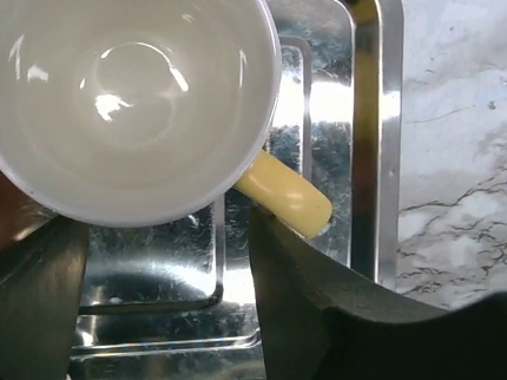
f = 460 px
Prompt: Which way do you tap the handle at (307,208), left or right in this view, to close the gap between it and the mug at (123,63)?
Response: Left

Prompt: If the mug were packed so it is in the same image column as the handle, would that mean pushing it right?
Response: Yes

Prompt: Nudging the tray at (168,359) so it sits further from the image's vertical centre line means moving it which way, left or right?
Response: Left

